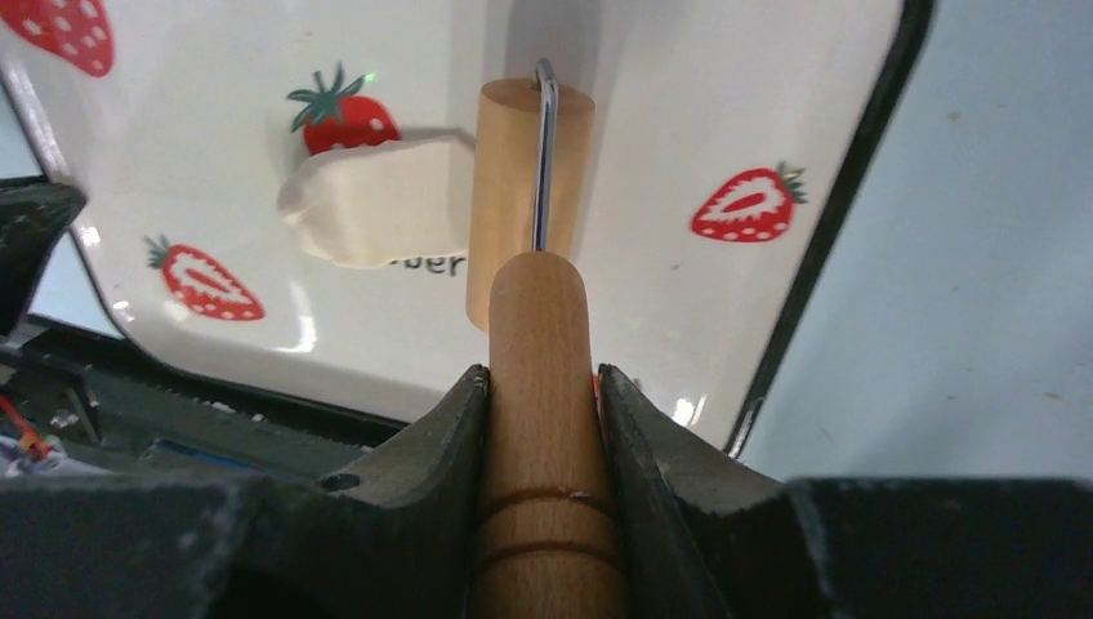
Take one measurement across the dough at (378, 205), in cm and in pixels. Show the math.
True size ≈ 5.6 cm
Edge pixels: (370, 147), (387, 263)
Size in the image = √((387 − 370)² + (263 − 147)²) = 117 px
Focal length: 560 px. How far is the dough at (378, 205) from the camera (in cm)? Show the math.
Depth = focal length × true size ÷ size in the image = 560 × 5.6 ÷ 117 = 26.8 cm
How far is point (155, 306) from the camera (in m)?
0.318
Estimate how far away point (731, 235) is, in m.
0.224
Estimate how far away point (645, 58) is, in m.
0.195
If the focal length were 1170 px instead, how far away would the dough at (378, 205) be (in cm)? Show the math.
Depth = focal length × true size ÷ size in the image = 1170 × 5.6 ÷ 117 = 56.0 cm
